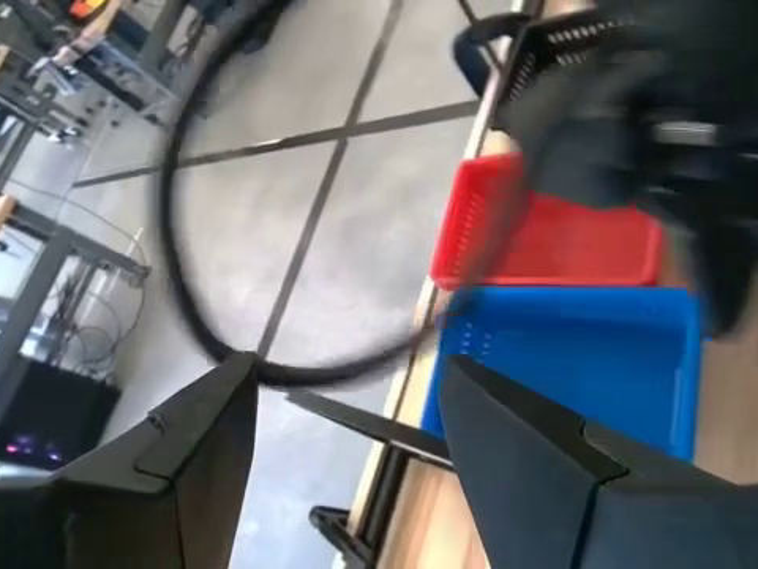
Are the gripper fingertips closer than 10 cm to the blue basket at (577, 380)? No.
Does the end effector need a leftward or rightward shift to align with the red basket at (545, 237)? right
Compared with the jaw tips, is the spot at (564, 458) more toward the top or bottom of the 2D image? Bottom.
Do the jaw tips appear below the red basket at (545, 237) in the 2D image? Yes.
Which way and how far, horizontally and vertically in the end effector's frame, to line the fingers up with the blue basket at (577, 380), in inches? right by 7.1, down by 5.2
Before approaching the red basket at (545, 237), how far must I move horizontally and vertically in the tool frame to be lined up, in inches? right by 7.5, down by 2.1
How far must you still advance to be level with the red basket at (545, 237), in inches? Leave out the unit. 13.0
